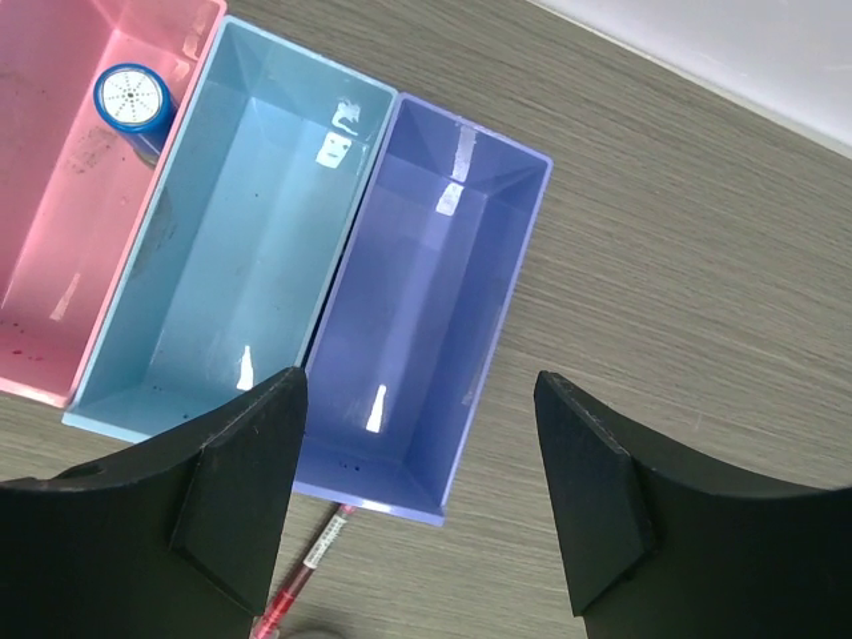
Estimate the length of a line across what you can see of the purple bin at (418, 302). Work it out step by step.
Real size ~ 16.5 cm
Edges: (356, 504), (473, 124)
Size in the image = sqrt((473 - 356)**2 + (504 - 124)**2) = 398 px
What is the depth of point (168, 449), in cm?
8.6
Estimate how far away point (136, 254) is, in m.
0.20
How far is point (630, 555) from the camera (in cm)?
7.8
